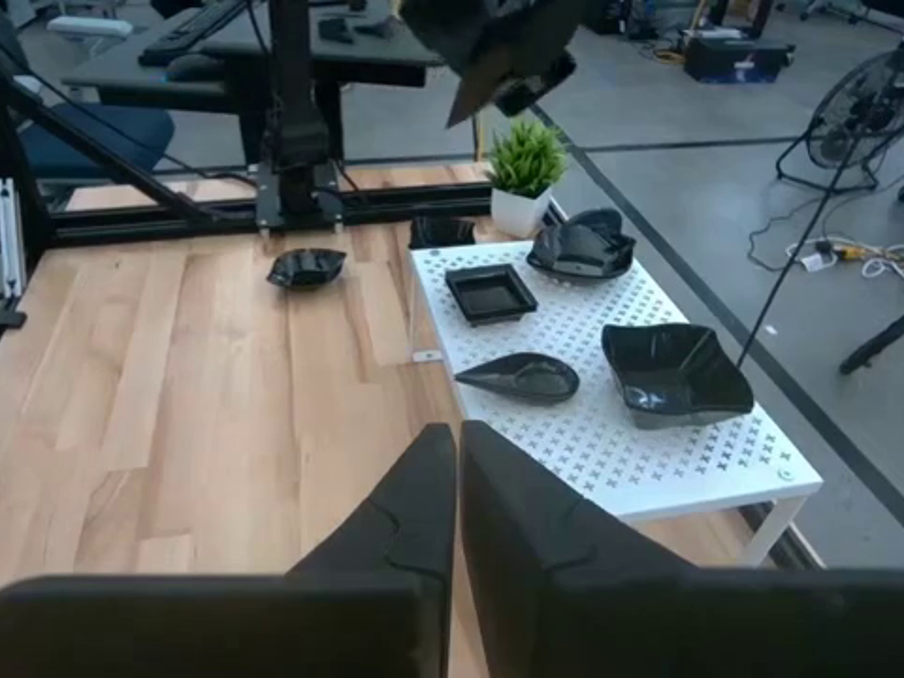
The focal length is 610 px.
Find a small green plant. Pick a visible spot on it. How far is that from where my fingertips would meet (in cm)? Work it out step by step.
Where the fingertips would meet: pixel (459, 446), depth ≈ 10.9 cm
Small green plant: pixel (528, 159), depth ≈ 81.1 cm
Ahead = object depth - fingertip depth = 81.1 - 10.9 = 70.2 cm
Right of the fingertips ≈ 16.0 cm
Down from the fingertips ≈ -26.3 cm
Total distance = sqrt(ahead^2 + right^2 + down^2) = sqrt(70.2^2 + 16.0^2 + (-26.3)^2) = 76.7 cm
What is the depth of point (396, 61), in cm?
107.2
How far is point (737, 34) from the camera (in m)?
4.000
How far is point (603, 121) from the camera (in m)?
3.512
